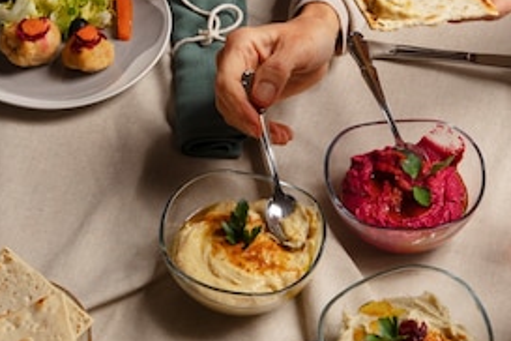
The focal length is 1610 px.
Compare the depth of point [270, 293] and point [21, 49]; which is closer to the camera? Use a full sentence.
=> From the camera's viewpoint, the closer of point [270, 293] and point [21, 49] is point [270, 293].
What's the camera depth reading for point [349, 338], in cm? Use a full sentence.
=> Seen from the camera, point [349, 338] lies at a depth of 110 cm.
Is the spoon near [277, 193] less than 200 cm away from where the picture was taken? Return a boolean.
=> True
